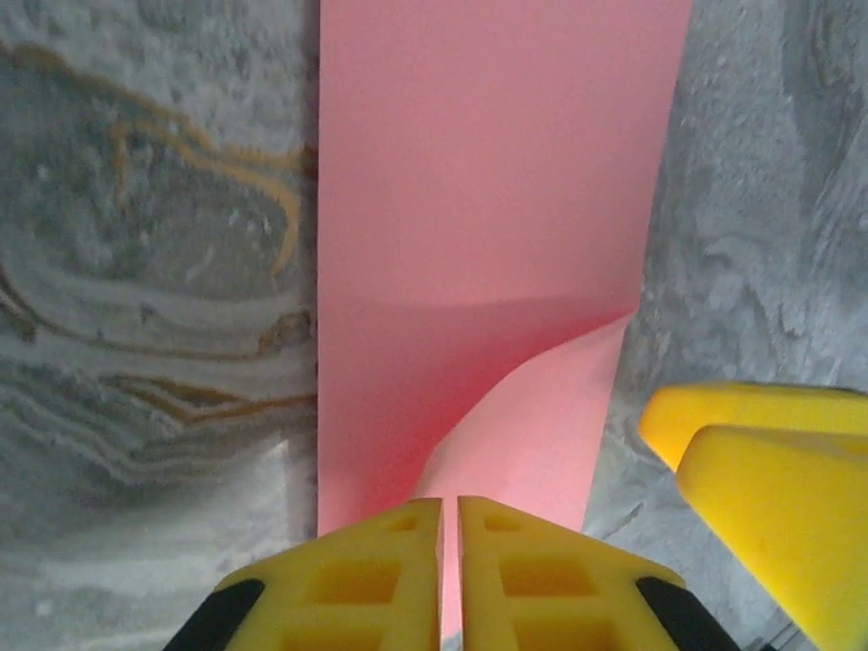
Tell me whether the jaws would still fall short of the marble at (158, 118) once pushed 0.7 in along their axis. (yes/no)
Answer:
No
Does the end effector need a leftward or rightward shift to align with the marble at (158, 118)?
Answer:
Left, that's it.
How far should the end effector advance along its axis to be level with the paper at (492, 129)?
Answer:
43 mm more.
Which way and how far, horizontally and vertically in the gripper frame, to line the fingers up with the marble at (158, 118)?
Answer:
Go 40 mm to the left and 66 mm up.
